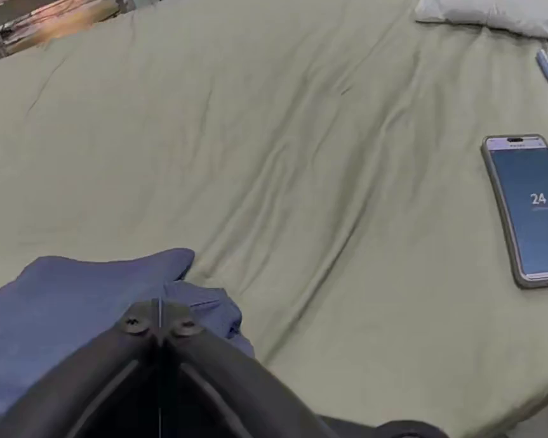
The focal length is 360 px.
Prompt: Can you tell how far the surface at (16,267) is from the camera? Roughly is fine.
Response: 29 centimetres

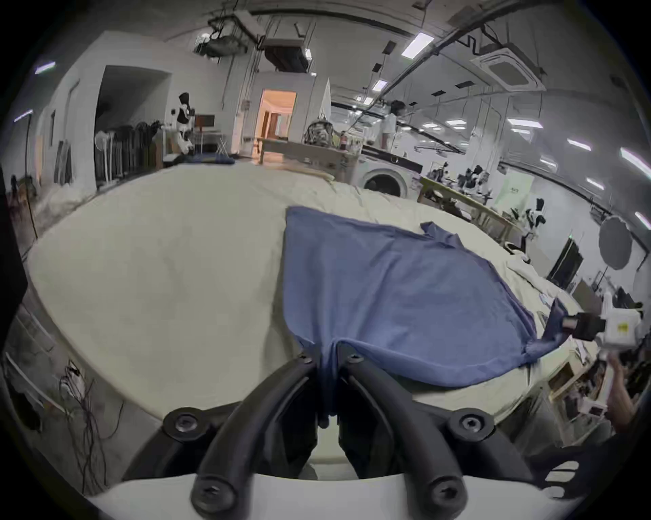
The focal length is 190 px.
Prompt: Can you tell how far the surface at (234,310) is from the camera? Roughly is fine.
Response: 22 centimetres

